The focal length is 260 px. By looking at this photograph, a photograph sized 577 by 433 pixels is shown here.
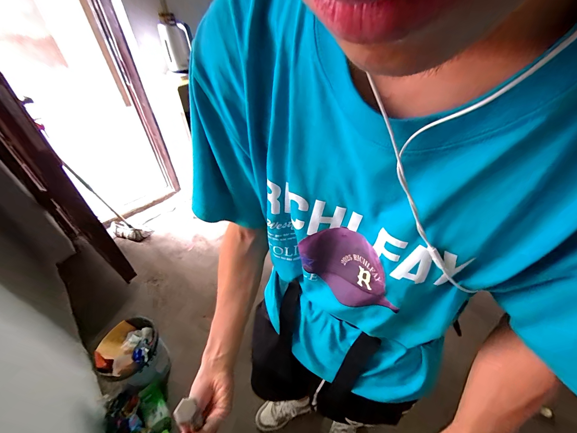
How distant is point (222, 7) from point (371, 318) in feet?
1.172

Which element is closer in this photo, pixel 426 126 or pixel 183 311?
pixel 426 126

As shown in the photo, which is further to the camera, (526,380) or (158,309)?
(158,309)

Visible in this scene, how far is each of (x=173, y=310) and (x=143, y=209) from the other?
0.921 metres

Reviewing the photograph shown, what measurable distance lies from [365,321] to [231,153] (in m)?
0.268

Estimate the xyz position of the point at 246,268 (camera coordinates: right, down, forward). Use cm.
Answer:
(-6.9, 8.5, 42.0)

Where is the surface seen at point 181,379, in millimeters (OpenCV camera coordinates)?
(-479, 728, 1156)

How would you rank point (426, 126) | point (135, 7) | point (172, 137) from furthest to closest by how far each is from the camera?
point (172, 137) → point (135, 7) → point (426, 126)

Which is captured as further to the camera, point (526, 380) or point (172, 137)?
point (172, 137)

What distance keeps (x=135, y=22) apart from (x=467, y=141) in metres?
1.780

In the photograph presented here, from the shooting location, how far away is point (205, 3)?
148.9 cm

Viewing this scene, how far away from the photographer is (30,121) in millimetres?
979

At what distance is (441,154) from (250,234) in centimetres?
29.2

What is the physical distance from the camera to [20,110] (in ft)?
3.026

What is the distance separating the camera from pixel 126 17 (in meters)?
1.287

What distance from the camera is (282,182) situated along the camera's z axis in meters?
0.281

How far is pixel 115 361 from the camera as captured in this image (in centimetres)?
97.2

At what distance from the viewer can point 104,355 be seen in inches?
40.12

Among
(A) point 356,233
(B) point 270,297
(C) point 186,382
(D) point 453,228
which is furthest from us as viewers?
(C) point 186,382

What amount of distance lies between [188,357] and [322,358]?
1.035 metres

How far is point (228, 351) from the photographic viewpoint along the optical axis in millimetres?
431

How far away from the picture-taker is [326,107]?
20.5cm

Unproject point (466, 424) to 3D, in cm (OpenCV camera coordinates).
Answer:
(21.2, 24.7, 30.8)
